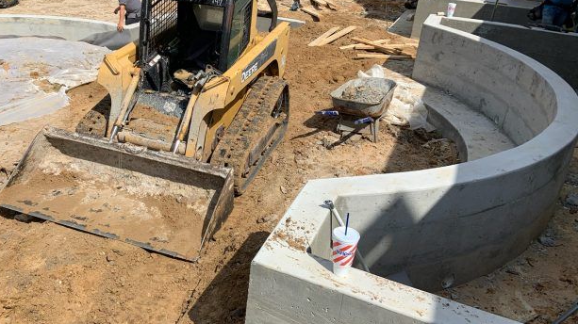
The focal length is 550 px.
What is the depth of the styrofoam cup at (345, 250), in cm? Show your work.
Endpoints: (344, 226), (341, 275)
Actual span: about 28.5 cm
Apparent span = sqrt((344 - 341)^2 + (275 - 226)^2) = 49 px
Distance from the camera = focal length * actual span / apparent span = 550 * 28.5 / 49 = 319.9 cm
